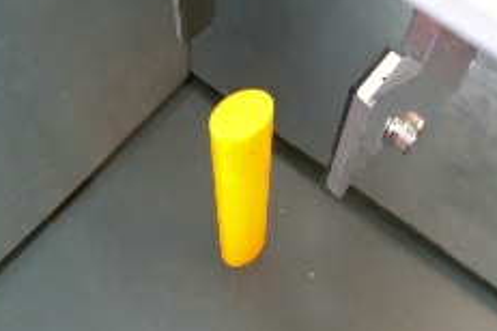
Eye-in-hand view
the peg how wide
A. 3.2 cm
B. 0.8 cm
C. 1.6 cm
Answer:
A
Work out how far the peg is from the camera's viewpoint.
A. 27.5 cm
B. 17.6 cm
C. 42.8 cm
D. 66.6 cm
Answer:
B
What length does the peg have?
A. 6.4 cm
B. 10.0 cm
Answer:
B
